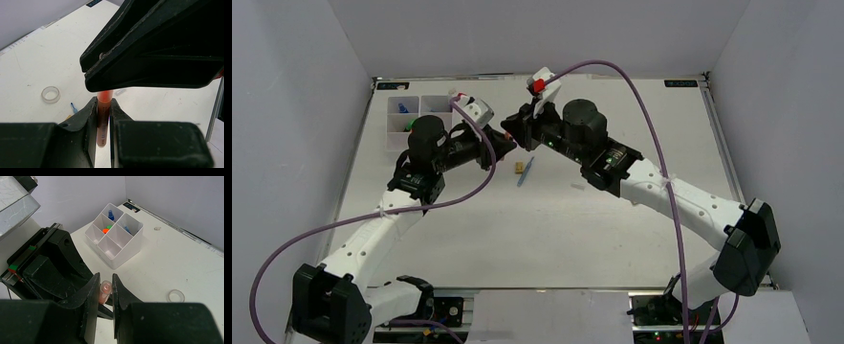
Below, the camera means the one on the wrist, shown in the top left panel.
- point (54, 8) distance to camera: 604 millimeters
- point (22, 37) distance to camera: 547 millimeters
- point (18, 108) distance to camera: 387 millimeters
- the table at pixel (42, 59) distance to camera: 485 millimeters
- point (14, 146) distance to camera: 31 millimeters
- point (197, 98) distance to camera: 469 millimeters
